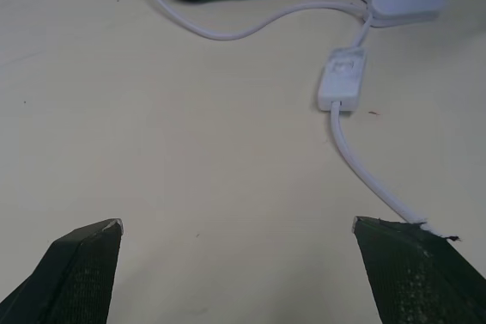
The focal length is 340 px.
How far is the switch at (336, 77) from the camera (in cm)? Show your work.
Actual span ≈ 2.5 cm
Endpoints: (322, 74), (360, 82)
Span in pixels = √((360 - 322)² + (82 - 74)²) = 39 px
Depth = focal length × actual span / span in pixels = 340 × 2.5 / 39 = 21.8 cm
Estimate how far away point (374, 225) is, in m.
0.092
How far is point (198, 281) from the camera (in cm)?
14.2
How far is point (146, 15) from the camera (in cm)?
31.3
